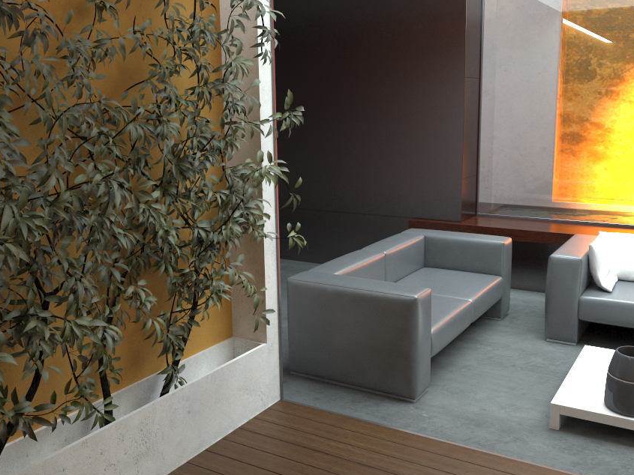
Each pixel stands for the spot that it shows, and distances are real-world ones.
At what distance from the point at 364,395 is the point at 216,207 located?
145 centimetres

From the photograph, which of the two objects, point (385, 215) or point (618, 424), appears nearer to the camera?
point (618, 424)

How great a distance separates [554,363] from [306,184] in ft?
11.8

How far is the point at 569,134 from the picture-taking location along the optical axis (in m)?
6.22

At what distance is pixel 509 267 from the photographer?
5388 millimetres

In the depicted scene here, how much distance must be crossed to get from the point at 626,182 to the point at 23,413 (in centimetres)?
537

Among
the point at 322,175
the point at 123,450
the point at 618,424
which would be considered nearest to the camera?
the point at 123,450

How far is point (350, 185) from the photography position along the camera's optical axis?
277 inches

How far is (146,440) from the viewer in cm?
309

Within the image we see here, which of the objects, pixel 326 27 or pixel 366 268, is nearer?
pixel 366 268

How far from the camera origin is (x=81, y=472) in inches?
110

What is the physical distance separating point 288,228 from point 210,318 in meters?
0.70

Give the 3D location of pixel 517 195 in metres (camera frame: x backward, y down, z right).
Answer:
(-6.59, -0.42, 2.00)

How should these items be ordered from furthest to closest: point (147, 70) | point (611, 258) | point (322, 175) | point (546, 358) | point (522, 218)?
point (322, 175) → point (522, 218) → point (611, 258) → point (546, 358) → point (147, 70)

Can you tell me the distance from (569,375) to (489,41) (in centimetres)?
374

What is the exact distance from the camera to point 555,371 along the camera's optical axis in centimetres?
436

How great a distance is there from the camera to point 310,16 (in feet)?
22.7

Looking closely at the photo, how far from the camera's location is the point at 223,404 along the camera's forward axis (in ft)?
11.6

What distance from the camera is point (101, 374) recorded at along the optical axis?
9.99ft

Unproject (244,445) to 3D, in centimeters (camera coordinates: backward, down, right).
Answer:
(-348, 108, -37)

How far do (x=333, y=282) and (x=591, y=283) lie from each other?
2195mm

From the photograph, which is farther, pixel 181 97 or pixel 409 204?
pixel 409 204

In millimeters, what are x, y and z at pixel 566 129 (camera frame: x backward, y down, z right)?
(-6232, -1026, 2358)
